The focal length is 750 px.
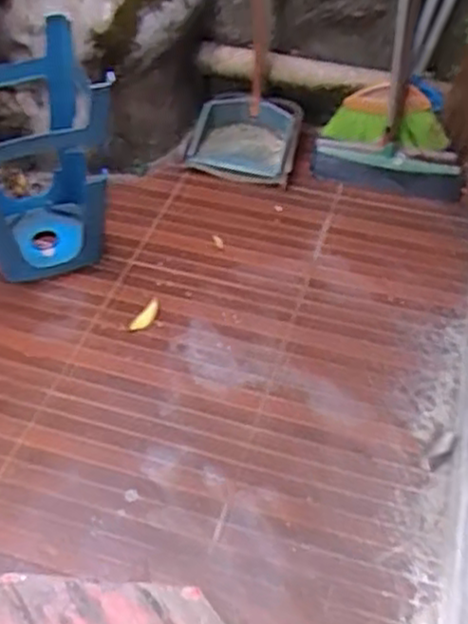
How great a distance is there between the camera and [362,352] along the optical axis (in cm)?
149.1

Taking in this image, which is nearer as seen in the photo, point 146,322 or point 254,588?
point 254,588

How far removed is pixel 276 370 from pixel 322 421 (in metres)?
0.145

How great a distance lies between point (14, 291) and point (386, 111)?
0.972 m

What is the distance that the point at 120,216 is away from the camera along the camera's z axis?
5.686 feet

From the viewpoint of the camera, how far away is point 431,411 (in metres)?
1.414

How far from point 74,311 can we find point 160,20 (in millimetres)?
679

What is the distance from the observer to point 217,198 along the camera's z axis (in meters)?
1.822

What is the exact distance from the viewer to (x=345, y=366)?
1470 mm

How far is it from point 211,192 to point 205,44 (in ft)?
1.273

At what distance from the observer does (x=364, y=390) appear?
1.431m

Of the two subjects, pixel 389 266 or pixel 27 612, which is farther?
pixel 389 266

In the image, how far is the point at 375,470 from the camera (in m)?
1.321

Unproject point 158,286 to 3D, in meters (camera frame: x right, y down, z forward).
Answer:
(-0.163, -0.056, 1.613)

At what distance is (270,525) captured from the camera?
1263mm

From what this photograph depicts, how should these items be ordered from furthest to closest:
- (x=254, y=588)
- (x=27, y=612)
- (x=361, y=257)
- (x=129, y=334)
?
(x=361, y=257) → (x=129, y=334) → (x=254, y=588) → (x=27, y=612)

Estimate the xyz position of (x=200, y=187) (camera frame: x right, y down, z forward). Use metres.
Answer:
(-0.082, -0.306, 1.837)

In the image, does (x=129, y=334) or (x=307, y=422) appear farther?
(x=129, y=334)

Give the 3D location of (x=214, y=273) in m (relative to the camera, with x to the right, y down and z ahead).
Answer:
(-0.044, -0.087, 1.660)

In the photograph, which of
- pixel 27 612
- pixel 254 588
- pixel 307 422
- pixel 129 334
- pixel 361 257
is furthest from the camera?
pixel 361 257

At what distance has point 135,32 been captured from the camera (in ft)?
5.294

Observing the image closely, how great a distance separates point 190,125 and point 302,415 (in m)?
0.911

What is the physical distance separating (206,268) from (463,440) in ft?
2.203
